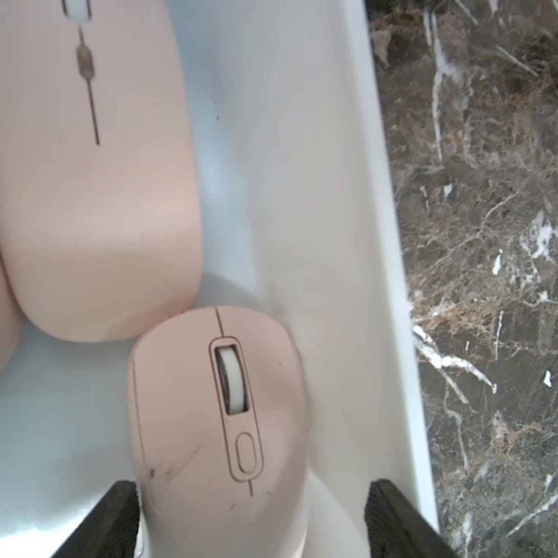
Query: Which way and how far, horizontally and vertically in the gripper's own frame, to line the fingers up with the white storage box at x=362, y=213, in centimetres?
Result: Right by 2.8 cm, then up by 6.9 cm
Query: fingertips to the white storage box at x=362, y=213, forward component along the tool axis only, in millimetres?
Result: Roughly 23 mm
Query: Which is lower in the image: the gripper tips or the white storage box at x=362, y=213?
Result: The gripper tips
